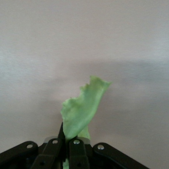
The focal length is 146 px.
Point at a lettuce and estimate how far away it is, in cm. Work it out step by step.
Location: (82, 109)
Edges: (69, 140), (93, 75)
Span in the image = sqrt((93 - 69)^2 + (140 - 75)^2) = 69 px
Real span ≈ 6.3 cm
Distance = focal length * real span / span in the image = 146 * 6.3 / 69 = 13.3 cm
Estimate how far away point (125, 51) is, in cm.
20.7
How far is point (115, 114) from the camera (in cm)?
21.3
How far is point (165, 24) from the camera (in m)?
0.205
